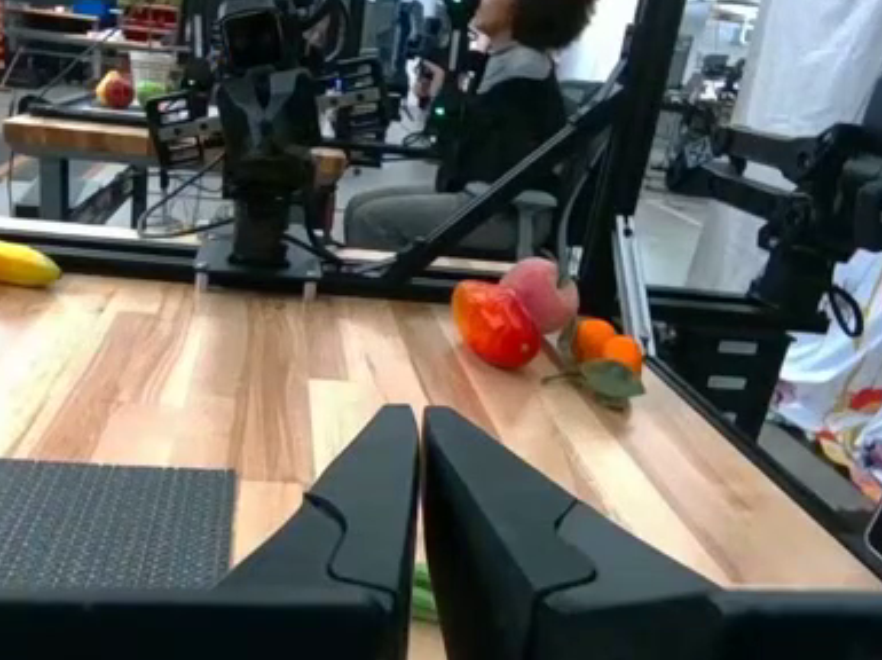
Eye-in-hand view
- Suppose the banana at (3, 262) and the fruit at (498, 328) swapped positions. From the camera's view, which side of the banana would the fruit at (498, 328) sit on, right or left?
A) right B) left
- B
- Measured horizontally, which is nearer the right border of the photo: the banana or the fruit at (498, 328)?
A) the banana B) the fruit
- B
